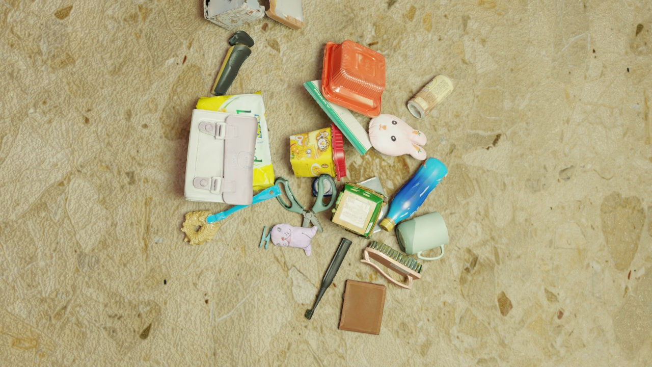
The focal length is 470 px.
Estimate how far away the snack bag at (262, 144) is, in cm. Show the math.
Edge pixels: (242, 94), (256, 190)
Actual size across the view ≈ 23.2 cm
Apparent size = √((256 - 242)² + (190 - 94)²) = 97 px
Depth = focal length × actual size / apparent size = 470 × 23.2 / 97 = 112.4 cm
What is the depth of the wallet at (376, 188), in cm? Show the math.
Edge pixels: (365, 180), (381, 230)
Actual size across the view ≈ 13.0 cm
Apparent size = √((381 - 365)² + (230 - 180)²) = 52 px
Depth = focal length × actual size / apparent size = 470 × 13.0 / 52 = 117.5 cm
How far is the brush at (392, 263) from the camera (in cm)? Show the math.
Edge pixels: (363, 251), (419, 278)
Actual size across the view ≈ 15.2 cm
Apparent size = √((419 - 363)² + (278 - 251)²) = 62 px
Depth = focal length × actual size / apparent size = 470 × 15.2 / 62 = 115.2 cm
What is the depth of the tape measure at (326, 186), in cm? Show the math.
Edge pixels: (311, 188), (331, 188)
Actual size across the view ≈ 4.9 cm
Apparent size = 331 - 311 = 20 px
Depth = focal length × actual size / apparent size = 470 × 4.9 / 20 = 115.2 cm
